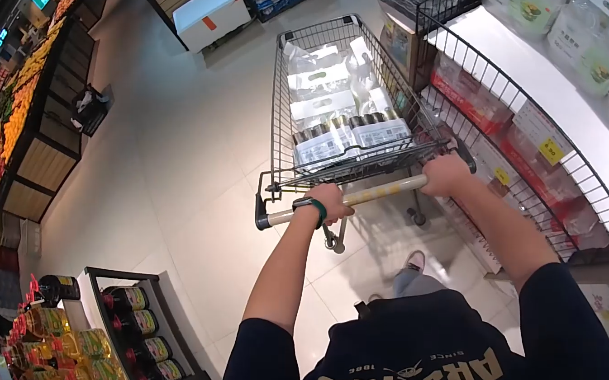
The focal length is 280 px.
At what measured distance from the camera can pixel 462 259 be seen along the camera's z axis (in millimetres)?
1259

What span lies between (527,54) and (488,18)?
0.153 metres

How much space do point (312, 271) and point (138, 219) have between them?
1.441 metres

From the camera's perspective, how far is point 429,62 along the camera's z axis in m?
0.709

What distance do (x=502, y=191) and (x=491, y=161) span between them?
183 mm

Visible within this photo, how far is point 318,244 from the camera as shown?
1.525 m

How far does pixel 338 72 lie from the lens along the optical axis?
986mm

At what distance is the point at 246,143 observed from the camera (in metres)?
1.668

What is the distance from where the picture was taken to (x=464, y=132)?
0.743 m

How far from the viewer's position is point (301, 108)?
37.85 inches

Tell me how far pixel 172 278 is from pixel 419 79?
5.865 feet

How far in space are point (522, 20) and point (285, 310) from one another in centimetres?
87.1

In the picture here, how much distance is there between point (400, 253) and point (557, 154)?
1.066 m

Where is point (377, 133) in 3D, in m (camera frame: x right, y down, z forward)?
(0.234, -0.185, 0.868)

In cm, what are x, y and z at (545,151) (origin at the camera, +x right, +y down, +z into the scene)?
(51.1, -7.9, 42.7)

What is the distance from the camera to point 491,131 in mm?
686

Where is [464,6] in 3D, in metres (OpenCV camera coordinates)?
(0.436, -0.530, 0.567)

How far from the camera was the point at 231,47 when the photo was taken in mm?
2087
